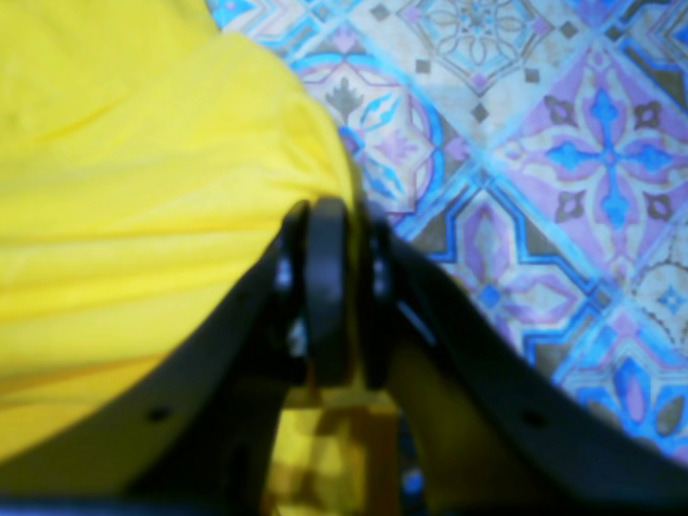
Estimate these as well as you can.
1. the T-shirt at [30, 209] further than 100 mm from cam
Yes
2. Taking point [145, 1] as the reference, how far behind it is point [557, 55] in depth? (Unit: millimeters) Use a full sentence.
The distance from the camera to point [557, 55] exceeds that to point [145, 1] by 39 mm.
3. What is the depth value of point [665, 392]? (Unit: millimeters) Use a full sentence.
The distance from the camera to point [665, 392] is 190 mm.
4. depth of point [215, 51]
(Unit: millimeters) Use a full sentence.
By my estimate, point [215, 51] is 171 mm from the camera.
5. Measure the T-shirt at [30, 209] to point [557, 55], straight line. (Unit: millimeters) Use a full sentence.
The T-shirt at [30, 209] and point [557, 55] sit about 237 mm from each other.
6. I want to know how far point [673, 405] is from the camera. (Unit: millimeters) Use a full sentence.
The distance between the lens and point [673, 405] is 189 mm.
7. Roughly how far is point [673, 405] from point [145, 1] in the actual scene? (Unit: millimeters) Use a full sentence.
A straight line from point [673, 405] to point [145, 1] would be 278 mm long.
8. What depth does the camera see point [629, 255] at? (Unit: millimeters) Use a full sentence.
In camera coordinates, point [629, 255] has a depth of 200 mm.
